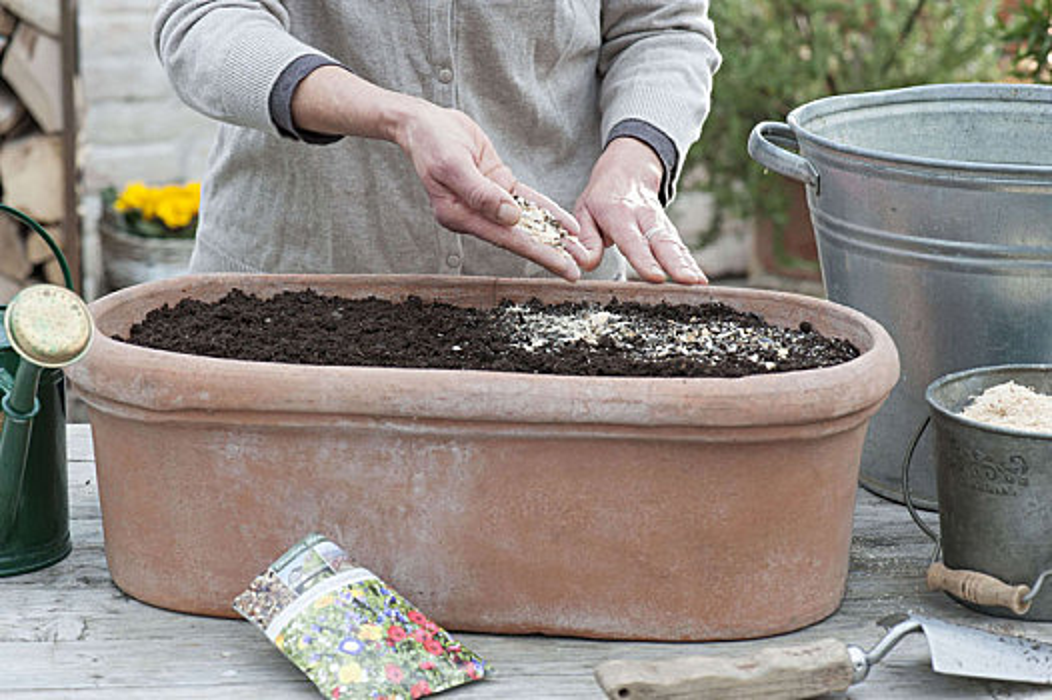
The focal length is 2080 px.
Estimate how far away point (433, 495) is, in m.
1.384
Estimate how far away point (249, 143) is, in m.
1.775
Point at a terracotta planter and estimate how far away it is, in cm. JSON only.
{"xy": [491, 475], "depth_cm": 137.5}
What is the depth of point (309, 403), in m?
1.361
